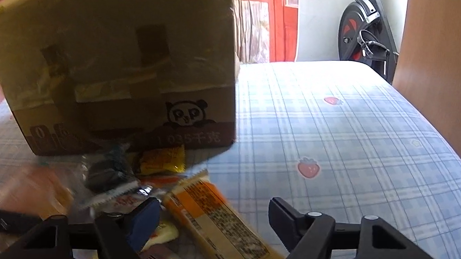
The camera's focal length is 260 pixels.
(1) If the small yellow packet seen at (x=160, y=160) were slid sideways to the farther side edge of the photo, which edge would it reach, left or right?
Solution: right
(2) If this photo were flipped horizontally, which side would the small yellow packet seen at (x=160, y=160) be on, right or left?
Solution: right
